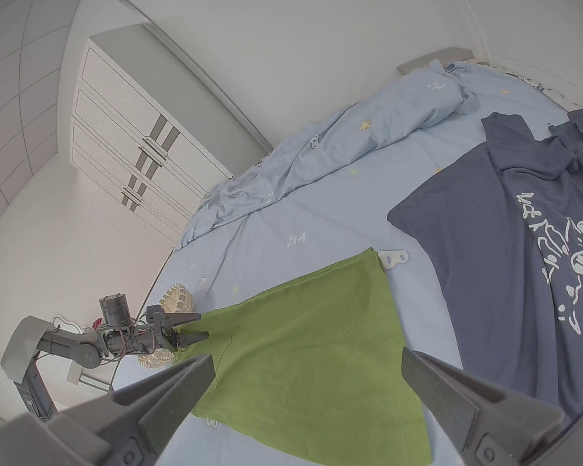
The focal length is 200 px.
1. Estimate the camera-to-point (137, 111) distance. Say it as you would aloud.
one hundred ten centimetres
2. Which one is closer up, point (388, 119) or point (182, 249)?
point (388, 119)
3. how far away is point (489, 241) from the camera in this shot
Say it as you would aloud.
eighteen centimetres
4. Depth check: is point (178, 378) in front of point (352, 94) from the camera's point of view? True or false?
true
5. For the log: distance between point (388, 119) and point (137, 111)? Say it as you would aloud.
one hundred fifty-four centimetres
